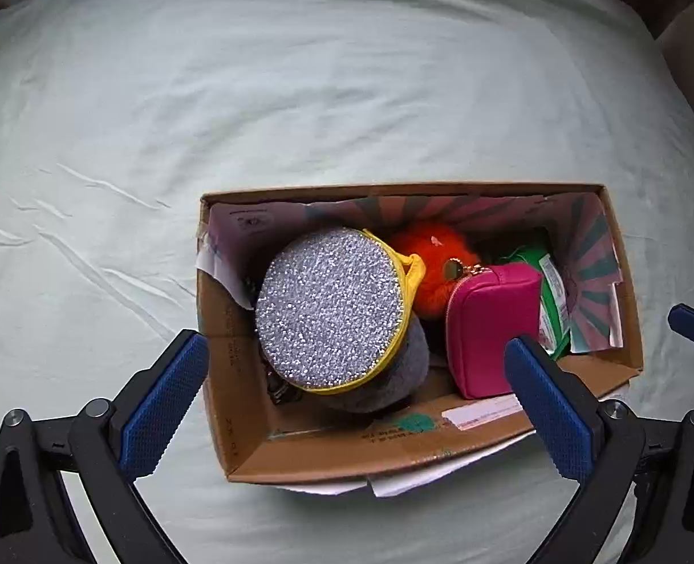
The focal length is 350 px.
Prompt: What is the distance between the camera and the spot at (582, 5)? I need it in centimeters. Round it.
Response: Around 44 centimeters.

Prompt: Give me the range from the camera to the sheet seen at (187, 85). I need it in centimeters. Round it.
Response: Around 34 centimeters.

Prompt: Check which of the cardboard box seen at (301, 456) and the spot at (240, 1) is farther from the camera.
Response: The spot at (240, 1).

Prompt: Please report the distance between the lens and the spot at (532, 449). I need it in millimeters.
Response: Around 290 millimeters.

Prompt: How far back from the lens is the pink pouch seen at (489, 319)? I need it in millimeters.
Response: Around 218 millimeters.

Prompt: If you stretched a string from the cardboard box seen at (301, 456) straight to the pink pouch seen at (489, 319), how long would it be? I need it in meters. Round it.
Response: Around 0.15 meters.

